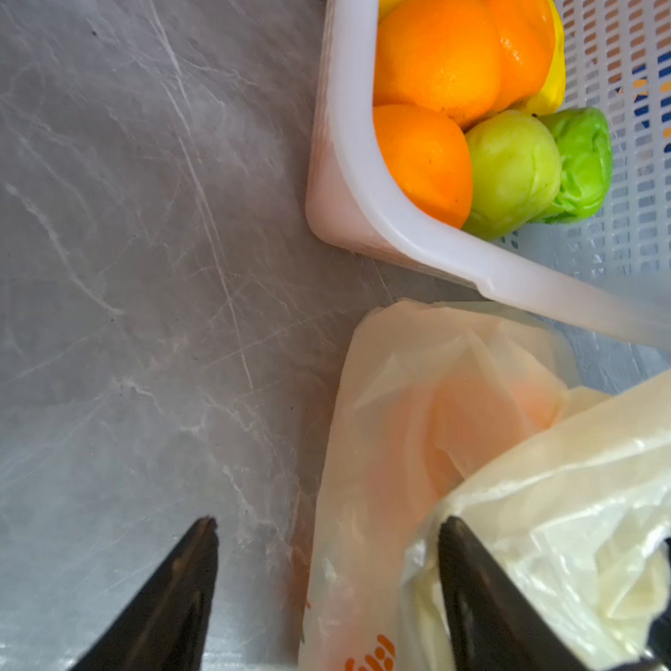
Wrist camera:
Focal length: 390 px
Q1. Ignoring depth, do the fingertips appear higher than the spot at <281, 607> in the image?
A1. Yes.

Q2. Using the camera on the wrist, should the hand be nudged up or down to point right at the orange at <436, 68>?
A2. From the wrist cam's viewpoint, getting the tool on the orange at <436, 68> means going up.

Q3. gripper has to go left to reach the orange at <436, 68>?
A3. No.

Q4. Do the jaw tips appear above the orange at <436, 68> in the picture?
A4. No.

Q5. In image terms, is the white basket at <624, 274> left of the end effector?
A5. No.

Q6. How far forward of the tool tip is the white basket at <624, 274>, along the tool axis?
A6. The fingertips would draw level with the white basket at <624, 274> after a forward move of 17.7 centimetres.

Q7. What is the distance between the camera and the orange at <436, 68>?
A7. From the viewpoint of this photo, the orange at <436, 68> is 18.6 centimetres away.

